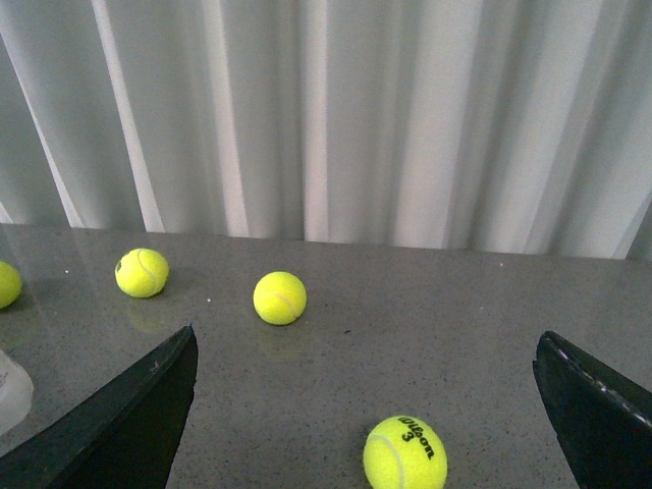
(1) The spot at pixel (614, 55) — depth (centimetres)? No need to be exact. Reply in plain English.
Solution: The spot at pixel (614, 55) has a depth from the camera of 55 cm.
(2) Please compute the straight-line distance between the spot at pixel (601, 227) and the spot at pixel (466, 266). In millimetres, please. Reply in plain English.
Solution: The 3D distance between the spot at pixel (601, 227) and the spot at pixel (466, 266) comes to 239 mm.
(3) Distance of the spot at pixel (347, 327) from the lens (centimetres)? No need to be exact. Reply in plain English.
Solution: Measured from the camera, the spot at pixel (347, 327) is 52 cm away.
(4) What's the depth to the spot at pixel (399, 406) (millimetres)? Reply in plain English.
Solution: The distance between the lens and the spot at pixel (399, 406) is 414 mm.
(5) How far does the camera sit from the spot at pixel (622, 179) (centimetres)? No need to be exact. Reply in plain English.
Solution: The range from the camera to the spot at pixel (622, 179) is 62 cm.
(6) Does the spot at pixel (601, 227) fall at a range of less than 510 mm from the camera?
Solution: No
